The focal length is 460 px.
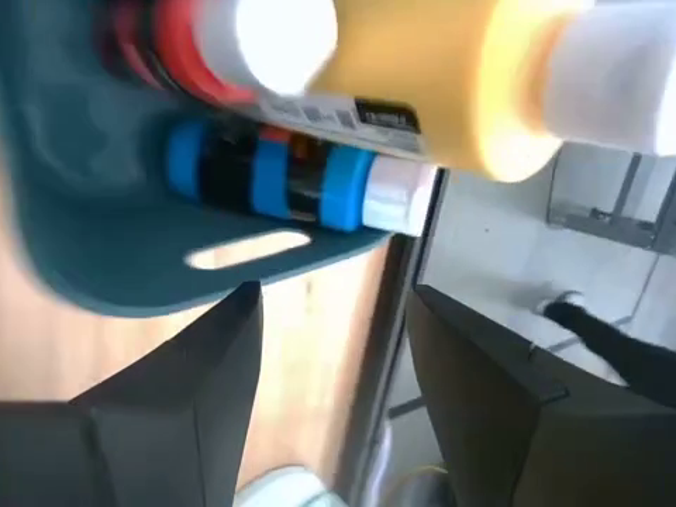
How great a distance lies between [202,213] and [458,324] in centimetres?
13.5

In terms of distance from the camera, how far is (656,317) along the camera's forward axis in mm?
4410

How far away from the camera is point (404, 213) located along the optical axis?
0.172m

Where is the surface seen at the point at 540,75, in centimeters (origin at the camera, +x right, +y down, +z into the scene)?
(4.4, -3.9, 10.4)

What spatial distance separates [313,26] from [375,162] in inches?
2.76

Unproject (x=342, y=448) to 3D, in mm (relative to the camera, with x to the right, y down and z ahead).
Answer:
(3, 153, 357)

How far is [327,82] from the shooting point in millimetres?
122

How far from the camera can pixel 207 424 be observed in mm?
63

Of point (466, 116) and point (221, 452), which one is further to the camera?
point (466, 116)

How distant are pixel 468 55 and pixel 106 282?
113mm

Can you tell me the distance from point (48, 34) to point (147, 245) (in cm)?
8.1

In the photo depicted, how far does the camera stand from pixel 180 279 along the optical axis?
0.484 feet

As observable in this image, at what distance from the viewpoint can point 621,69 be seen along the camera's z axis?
0.095 metres

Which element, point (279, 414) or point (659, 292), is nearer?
point (279, 414)

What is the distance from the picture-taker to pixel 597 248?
3.031 meters

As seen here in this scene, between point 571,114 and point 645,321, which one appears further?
point 645,321

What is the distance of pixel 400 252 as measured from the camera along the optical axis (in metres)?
0.318
